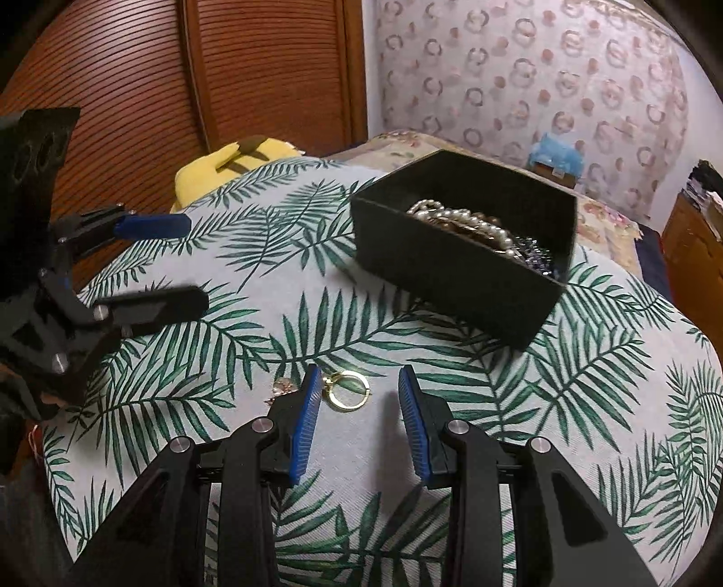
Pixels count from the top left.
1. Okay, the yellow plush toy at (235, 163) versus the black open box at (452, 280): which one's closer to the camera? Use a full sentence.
Of the yellow plush toy at (235, 163) and the black open box at (452, 280), the shallower in depth is the black open box.
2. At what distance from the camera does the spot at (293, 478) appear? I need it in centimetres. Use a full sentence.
The camera sees the spot at (293, 478) at a depth of 6 centimetres.
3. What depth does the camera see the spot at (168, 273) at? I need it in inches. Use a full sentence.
The spot at (168, 273) is at a depth of 8 inches.
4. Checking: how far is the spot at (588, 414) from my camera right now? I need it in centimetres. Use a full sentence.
The camera sees the spot at (588, 414) at a depth of 11 centimetres.
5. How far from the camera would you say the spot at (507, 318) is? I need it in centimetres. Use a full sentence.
The camera sees the spot at (507, 318) at a depth of 13 centimetres.
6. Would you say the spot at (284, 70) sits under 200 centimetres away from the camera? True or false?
True
